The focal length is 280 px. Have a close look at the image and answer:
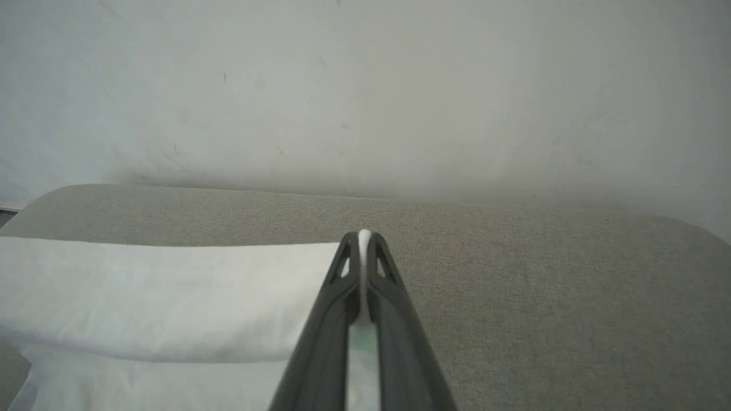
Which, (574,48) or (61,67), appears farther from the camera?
(61,67)

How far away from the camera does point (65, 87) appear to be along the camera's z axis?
43.3 centimetres

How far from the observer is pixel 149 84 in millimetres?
397

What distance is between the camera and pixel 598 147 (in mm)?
331

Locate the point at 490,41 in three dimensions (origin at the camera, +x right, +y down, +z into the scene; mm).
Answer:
(123, -159, 270)

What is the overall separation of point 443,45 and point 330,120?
0.551ft

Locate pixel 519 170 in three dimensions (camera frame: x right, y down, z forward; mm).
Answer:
(214, -46, 385)

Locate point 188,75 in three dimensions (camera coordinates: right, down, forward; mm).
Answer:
(-236, -174, 371)

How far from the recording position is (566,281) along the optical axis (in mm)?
255

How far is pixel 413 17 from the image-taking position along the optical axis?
10.58 inches

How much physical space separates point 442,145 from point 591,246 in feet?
0.658

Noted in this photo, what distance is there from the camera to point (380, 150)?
409mm

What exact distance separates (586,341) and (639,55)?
26.4 cm

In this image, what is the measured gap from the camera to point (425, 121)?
0.356 metres

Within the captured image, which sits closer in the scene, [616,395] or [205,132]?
[616,395]

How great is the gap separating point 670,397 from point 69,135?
3.058 ft

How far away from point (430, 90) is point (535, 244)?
202mm

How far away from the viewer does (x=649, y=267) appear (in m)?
0.257

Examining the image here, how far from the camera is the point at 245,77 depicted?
14.12 inches

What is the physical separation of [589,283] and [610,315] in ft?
0.098

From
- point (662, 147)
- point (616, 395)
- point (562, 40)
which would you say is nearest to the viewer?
point (616, 395)

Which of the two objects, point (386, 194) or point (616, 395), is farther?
point (386, 194)

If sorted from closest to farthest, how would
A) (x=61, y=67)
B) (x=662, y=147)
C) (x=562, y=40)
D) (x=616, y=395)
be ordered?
1. (x=616, y=395)
2. (x=562, y=40)
3. (x=662, y=147)
4. (x=61, y=67)
